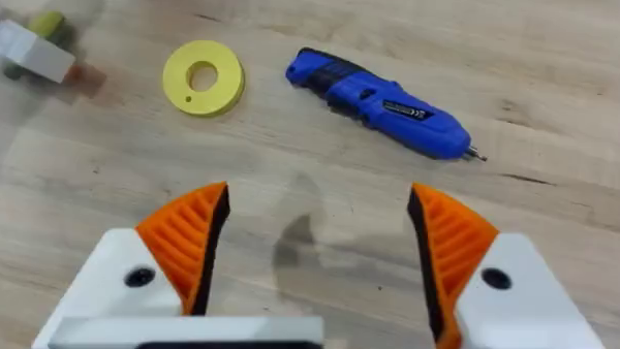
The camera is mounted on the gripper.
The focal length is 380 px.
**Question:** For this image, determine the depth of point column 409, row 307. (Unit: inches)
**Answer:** About 15.5 in from the camera.

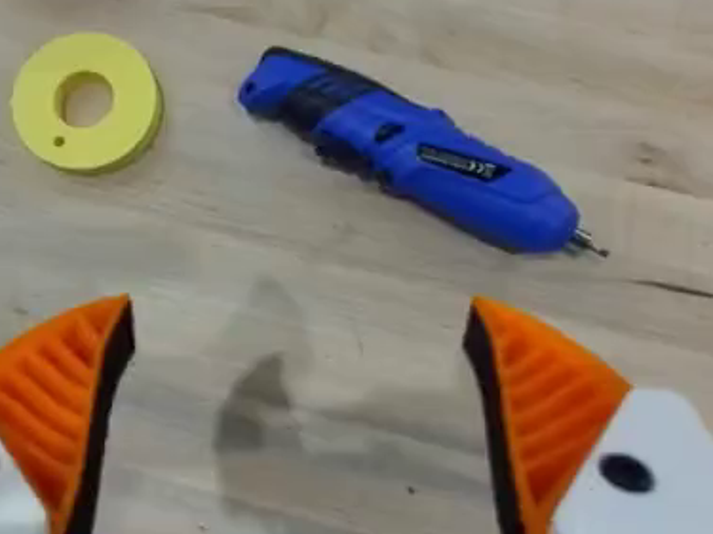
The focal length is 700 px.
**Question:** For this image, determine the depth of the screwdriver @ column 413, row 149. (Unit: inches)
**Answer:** About 15.5 in from the camera.

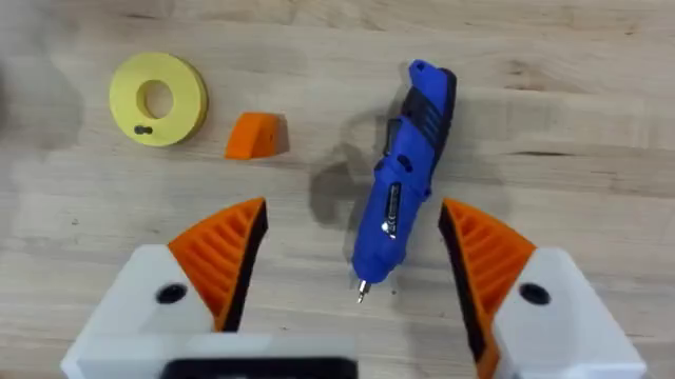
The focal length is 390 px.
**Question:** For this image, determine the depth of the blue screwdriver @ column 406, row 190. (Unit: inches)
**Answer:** About 13.4 in from the camera.

